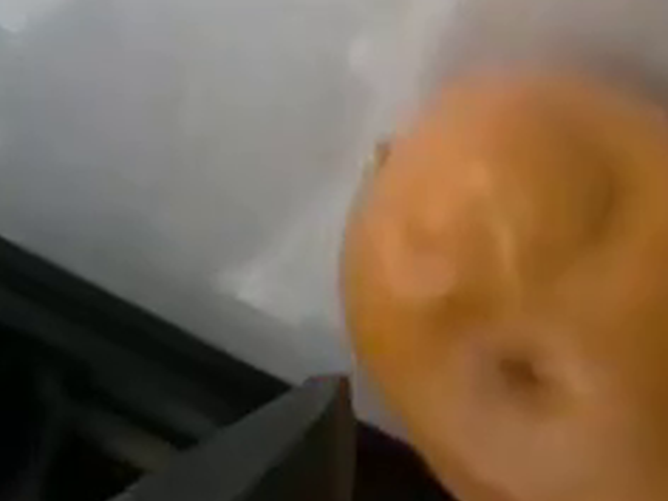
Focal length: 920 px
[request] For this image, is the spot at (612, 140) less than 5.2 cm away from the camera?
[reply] no
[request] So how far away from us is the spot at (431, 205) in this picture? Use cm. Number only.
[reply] 12.6
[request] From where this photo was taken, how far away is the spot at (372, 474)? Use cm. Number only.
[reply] 19.0
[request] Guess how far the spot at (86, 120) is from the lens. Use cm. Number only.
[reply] 18.4
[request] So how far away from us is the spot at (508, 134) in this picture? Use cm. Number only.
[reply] 12.4
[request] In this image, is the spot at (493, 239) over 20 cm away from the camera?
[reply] no
